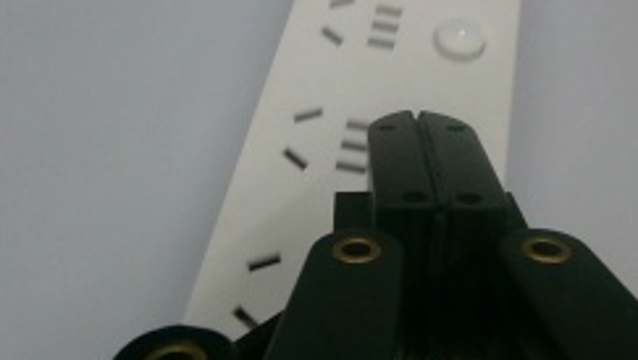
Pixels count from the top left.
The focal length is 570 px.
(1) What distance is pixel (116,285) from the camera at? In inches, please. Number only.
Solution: 6.5
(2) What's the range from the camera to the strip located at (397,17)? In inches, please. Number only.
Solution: 6.9
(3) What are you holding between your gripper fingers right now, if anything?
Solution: Nothing, the fingers are closed
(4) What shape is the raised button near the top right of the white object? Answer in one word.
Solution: Round
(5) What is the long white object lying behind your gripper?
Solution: A power strip
